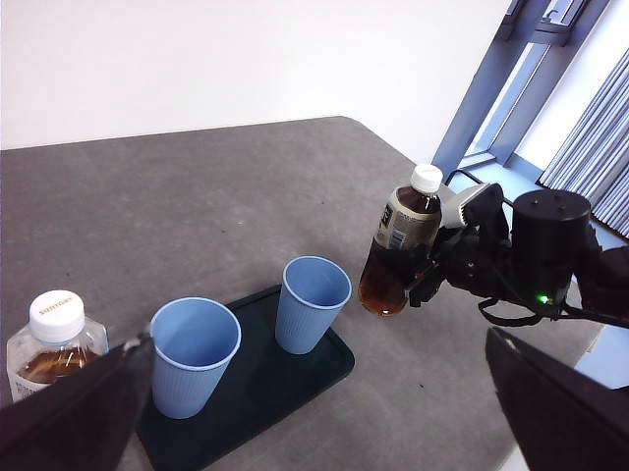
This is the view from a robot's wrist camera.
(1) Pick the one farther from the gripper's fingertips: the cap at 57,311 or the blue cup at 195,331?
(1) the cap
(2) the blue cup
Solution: (2) the blue cup
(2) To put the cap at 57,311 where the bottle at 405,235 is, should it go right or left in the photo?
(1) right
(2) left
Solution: (1) right
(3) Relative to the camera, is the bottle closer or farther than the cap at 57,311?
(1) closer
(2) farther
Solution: (2) farther
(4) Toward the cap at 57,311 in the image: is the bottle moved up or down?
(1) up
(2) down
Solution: (2) down
